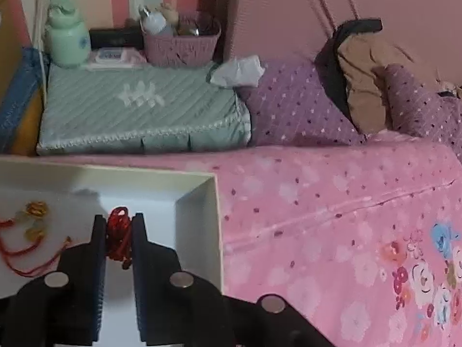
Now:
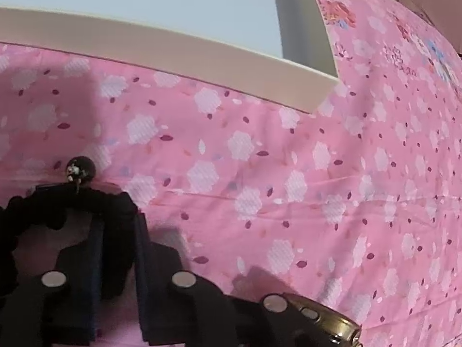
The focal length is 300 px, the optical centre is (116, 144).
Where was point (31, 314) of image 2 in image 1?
on the gripper
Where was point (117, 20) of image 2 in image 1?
out of view
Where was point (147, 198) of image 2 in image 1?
out of view
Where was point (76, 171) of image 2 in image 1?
out of view
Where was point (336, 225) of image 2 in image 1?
out of view
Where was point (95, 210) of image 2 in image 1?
out of view
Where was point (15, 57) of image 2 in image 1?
out of view
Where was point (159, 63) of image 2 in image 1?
out of view
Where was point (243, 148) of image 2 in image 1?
out of view
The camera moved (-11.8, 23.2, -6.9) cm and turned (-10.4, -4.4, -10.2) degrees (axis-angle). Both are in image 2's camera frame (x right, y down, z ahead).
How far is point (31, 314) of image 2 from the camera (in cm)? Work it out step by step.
Same point in image 1: it moves with the camera, so can't triangulate
Depth by eye ≈ 6.2 cm
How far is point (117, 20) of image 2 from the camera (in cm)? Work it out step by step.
Same point in image 1: out of view, so can't triangulate
Depth by eye ≈ 14.1 cm
